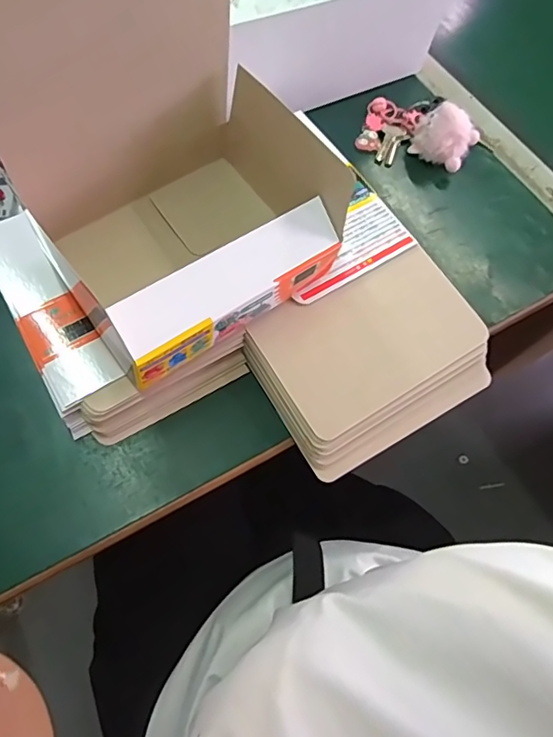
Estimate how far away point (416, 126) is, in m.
0.487
